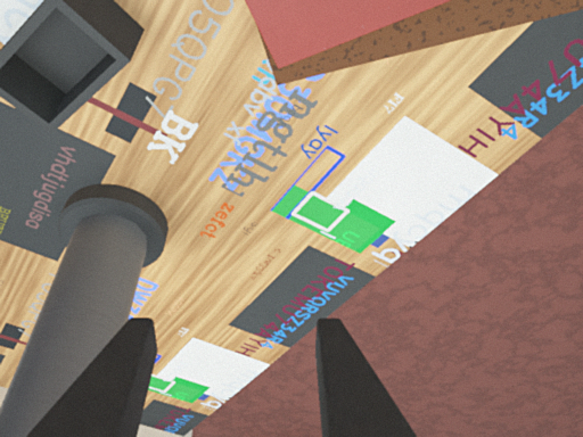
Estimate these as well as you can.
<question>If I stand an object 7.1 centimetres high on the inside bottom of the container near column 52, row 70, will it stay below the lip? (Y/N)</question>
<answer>N</answer>
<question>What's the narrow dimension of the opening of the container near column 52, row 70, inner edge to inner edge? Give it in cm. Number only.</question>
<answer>4.2</answer>
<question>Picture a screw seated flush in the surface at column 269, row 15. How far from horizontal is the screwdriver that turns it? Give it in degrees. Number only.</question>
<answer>90</answer>
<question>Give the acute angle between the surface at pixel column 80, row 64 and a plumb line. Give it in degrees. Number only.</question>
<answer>90</answer>
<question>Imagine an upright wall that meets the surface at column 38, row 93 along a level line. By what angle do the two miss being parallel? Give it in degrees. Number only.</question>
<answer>0</answer>
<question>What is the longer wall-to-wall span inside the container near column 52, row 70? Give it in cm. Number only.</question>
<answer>7.1</answer>
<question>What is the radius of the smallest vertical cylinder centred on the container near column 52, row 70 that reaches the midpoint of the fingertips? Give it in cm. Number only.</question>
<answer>13.5</answer>
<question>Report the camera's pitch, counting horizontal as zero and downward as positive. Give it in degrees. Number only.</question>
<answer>46</answer>
